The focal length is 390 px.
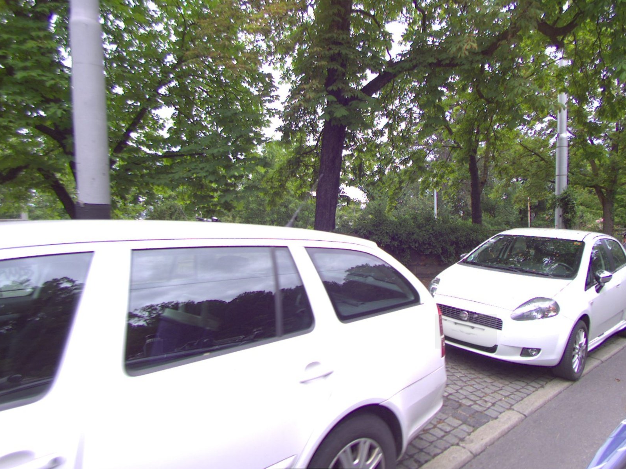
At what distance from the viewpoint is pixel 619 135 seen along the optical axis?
53.1 feet

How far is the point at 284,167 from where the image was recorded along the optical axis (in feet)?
37.9

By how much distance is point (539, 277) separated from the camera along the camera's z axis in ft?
13.6

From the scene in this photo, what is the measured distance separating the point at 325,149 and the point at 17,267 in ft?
25.2

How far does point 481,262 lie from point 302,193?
8.49 m

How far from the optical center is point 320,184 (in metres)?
8.66

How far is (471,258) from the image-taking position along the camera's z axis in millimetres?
4995

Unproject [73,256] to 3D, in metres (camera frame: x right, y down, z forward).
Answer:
(-0.83, 0.07, 1.36)

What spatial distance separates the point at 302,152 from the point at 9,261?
10.1m

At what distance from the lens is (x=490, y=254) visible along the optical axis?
504 cm

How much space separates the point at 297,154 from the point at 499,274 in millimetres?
7687

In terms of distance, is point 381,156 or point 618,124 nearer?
point 381,156

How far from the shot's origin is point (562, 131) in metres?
14.0

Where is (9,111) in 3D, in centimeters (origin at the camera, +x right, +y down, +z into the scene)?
(-616, -240, 801)

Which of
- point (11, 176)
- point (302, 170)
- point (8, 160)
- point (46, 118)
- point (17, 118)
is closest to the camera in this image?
point (46, 118)

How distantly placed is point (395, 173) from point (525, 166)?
42.9 feet

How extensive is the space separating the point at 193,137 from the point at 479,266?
23.2 ft

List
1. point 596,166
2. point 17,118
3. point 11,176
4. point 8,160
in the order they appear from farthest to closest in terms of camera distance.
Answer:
point 596,166, point 11,176, point 8,160, point 17,118

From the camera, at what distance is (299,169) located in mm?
11293

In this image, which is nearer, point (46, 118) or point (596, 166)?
point (46, 118)

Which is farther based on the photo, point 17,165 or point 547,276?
point 17,165

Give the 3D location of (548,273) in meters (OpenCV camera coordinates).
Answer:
(2.57, 0.41, 4.17)

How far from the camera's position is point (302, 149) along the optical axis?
434 inches
